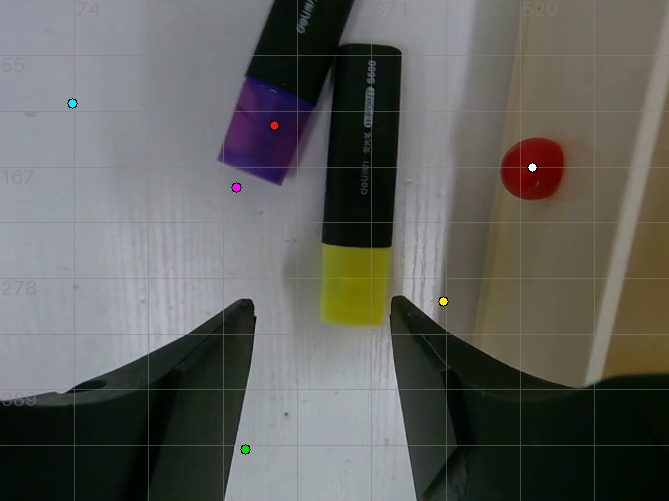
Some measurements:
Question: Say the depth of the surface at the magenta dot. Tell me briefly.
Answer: About 16.6 cm from the camera.

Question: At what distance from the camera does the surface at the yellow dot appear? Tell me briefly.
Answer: 17.7 cm.

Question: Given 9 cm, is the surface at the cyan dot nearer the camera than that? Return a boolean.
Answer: false

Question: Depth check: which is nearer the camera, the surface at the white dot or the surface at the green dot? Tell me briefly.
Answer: The surface at the white dot.

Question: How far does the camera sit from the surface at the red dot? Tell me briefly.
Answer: Somewhere near 14.6 cm.

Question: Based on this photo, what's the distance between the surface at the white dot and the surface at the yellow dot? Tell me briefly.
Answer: ~7.2 cm

